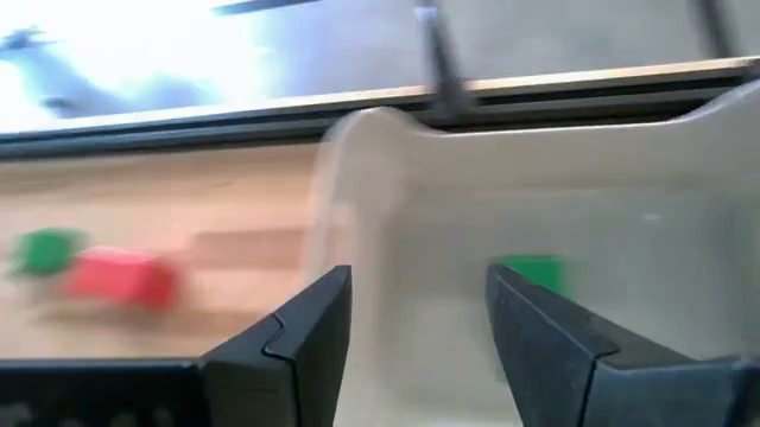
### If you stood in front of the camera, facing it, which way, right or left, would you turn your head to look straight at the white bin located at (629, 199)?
left

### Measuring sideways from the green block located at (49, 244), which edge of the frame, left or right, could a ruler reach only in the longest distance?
right

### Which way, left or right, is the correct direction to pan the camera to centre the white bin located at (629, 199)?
right

